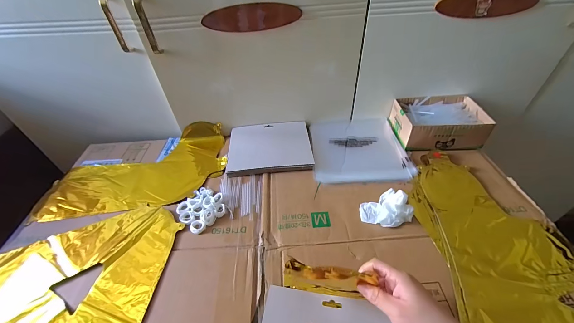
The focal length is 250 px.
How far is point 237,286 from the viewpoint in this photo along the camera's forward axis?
399mm

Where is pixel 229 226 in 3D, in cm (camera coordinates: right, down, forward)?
(-10.9, 12.2, 47.9)

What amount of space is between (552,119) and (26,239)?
1819 millimetres

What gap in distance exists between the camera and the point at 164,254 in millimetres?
439

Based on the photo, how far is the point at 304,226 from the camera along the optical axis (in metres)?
0.47

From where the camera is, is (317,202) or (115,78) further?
(115,78)

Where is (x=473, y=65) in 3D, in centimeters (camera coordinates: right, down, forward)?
(47.2, -24.4, 64.1)

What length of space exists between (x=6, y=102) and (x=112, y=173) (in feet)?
1.54

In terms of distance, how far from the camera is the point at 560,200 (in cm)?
110.5

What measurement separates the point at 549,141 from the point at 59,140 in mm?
1980

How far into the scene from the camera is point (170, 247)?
1.472 feet

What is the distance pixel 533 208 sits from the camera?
1.558 ft

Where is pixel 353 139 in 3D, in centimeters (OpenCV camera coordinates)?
(16.8, -5.7, 64.1)

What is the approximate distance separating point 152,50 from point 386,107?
1.980 ft

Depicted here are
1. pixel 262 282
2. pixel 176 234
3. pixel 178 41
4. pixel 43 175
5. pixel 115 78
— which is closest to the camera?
pixel 262 282

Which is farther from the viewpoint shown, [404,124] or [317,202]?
[404,124]

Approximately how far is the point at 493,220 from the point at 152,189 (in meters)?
0.67

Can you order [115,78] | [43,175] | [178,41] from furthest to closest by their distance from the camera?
[115,78] → [43,175] → [178,41]

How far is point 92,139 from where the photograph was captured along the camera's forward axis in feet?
3.24

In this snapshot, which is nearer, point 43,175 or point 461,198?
point 461,198

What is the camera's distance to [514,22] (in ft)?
1.84

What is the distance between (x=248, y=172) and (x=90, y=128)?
79.3cm

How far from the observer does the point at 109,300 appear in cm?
38.9
